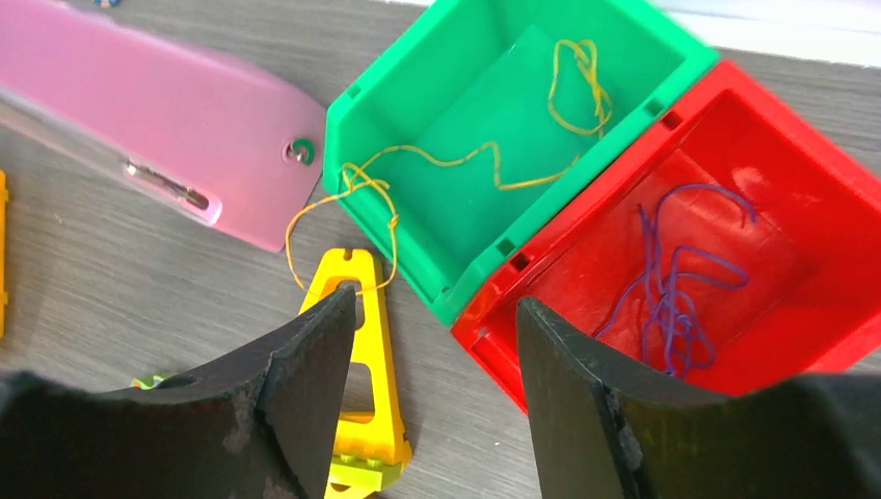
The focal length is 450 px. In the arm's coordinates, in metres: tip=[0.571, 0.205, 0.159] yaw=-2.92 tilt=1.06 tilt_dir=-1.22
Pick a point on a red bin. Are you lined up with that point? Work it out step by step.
Red bin: pixel (794, 324)
Where the gripper would land if lowered straight down: (473, 309)
Error right in the picture: about 0.149 m
Error up in the picture: about -0.008 m
Picture right, in the arm's axes = (cos(yaw), sin(yaw)) = (cos(-2.92), sin(-2.92)) = (-0.976, -0.220)
Picture up, in the arm's axes = (-sin(yaw), cos(yaw)) = (0.220, -0.976)
Move = error right * picture right + error up * picture up = 0.149 * (-0.976, -0.220) + (-0.008) * (0.220, -0.976) = (-0.147, -0.025) m
Target = tip + move = (0.571, 0.205) + (-0.147, -0.025) = (0.424, 0.180) m
Length of the move = sqrt((-0.147)^2 + (-0.025)^2) = 0.149 m
Lined up (within 0.02 m)? 0.149 >= 0.02, so no
